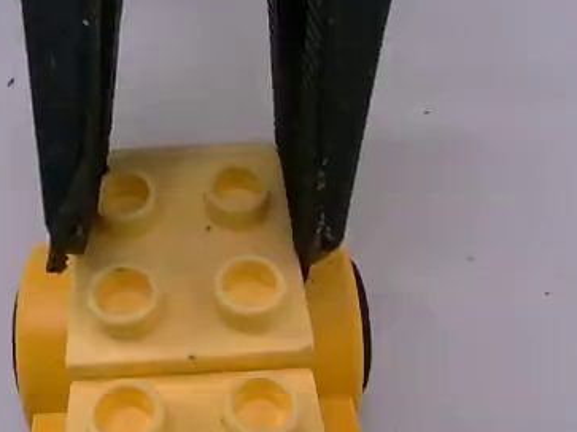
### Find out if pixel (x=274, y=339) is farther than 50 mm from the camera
Yes

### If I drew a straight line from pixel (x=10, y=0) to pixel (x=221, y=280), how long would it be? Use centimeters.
21.2

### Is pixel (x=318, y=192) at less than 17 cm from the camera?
Yes

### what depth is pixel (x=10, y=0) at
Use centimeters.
24.0

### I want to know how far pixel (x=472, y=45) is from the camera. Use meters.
0.231

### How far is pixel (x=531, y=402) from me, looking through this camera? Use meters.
0.128

